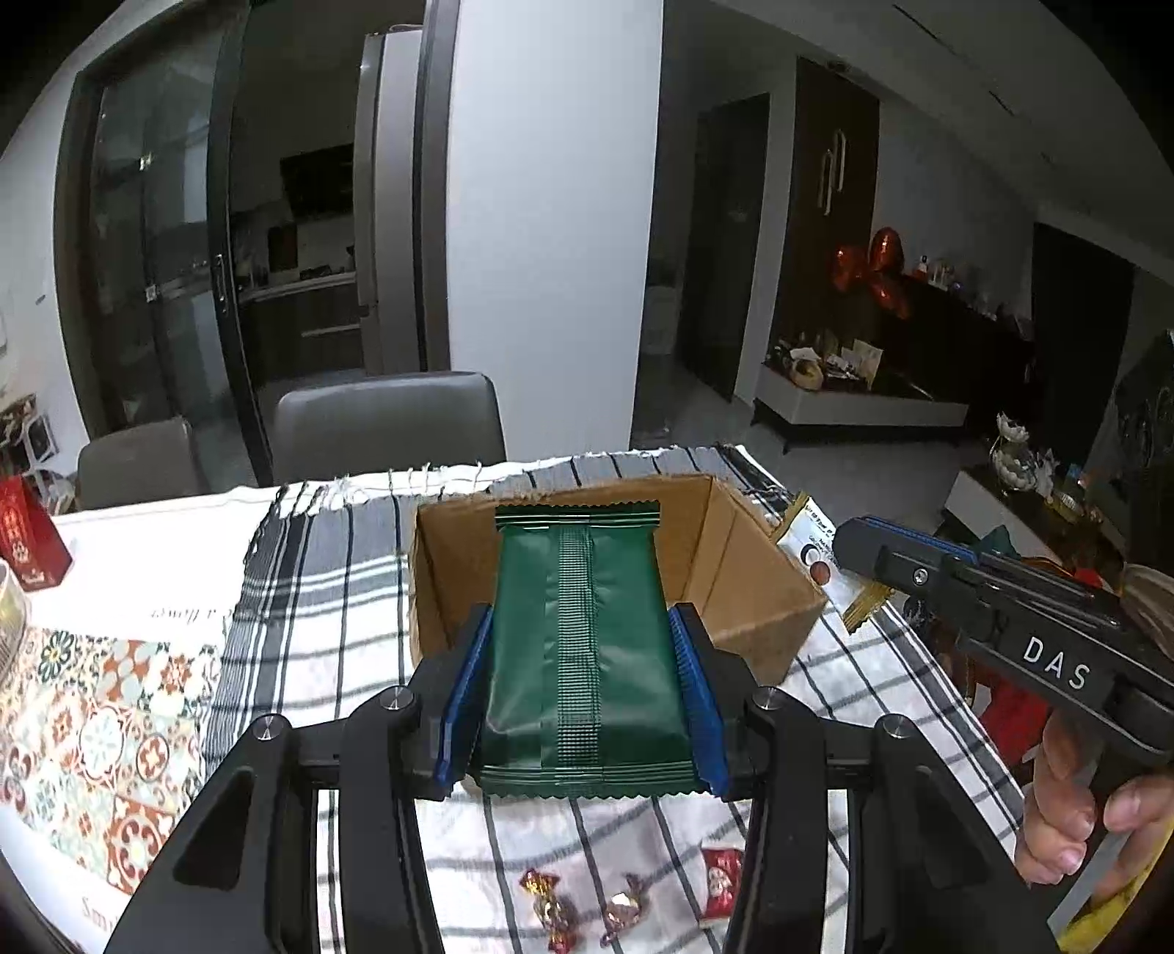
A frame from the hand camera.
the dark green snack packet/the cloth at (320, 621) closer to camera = the dark green snack packet
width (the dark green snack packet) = 4.3 cm
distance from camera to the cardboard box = 35.2 cm
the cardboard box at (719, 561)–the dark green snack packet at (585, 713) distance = 28.4 cm
